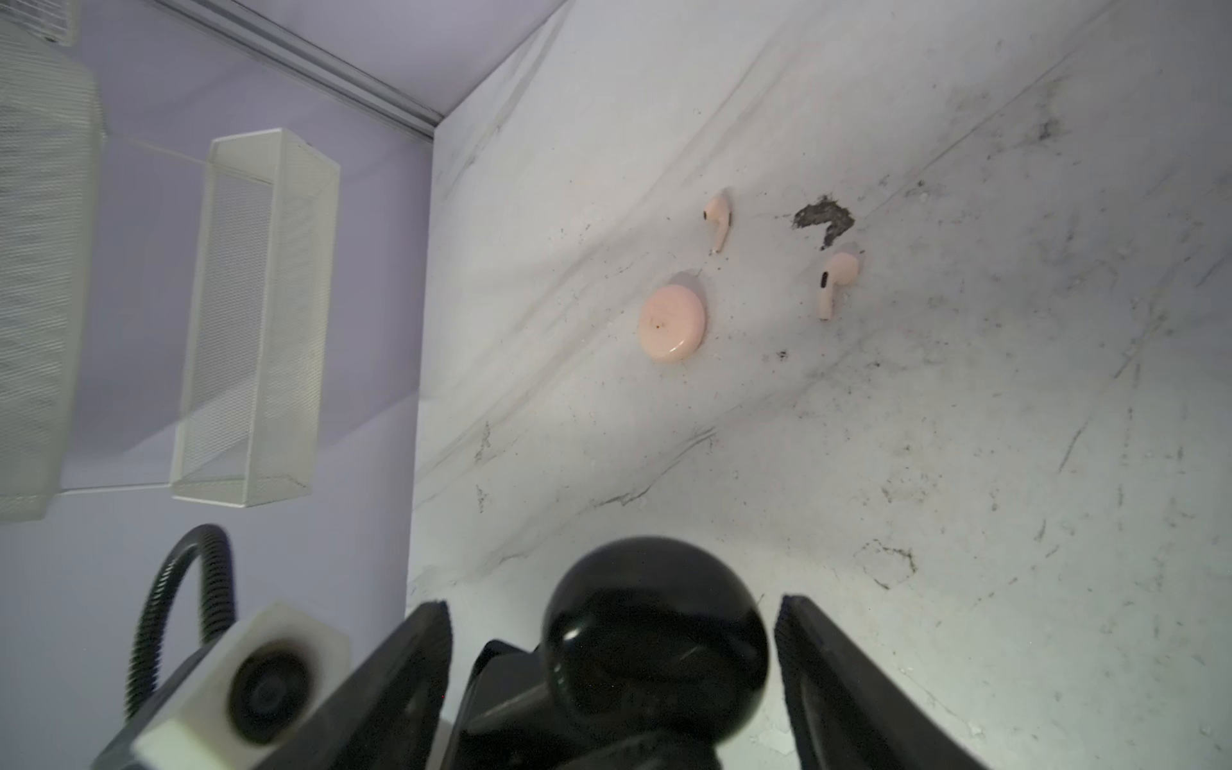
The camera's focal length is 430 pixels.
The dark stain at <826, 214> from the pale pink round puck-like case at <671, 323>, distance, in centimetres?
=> About 10.4 centimetres
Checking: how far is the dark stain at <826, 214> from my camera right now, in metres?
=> About 0.239 metres
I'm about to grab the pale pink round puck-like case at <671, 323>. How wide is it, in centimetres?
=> About 4.6 centimetres
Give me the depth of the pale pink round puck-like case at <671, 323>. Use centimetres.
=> About 28.2 centimetres
